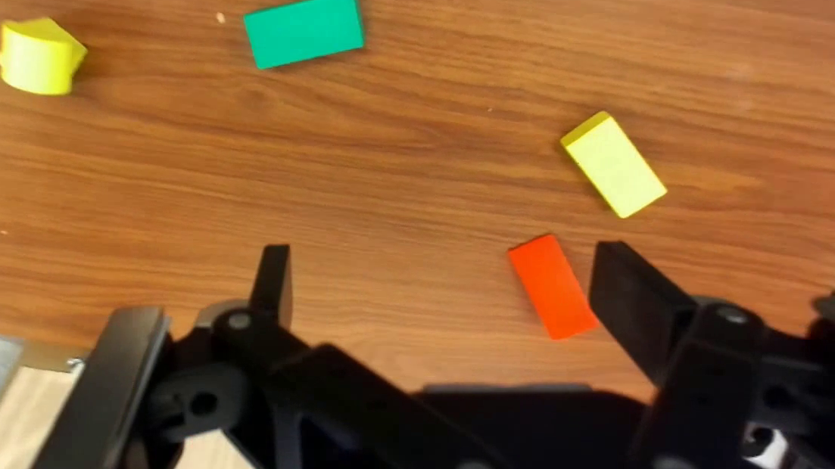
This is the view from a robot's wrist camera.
What would you say the width of the orange-red block is (mm)? No need to be exact. -> 33 mm
How far does the orange-red block lie from the point of view of this shot (mm)? No need to be exact. -> 364 mm
What's the biggest dimension of the orange-red block (mm)? No need to be exact. -> 72 mm
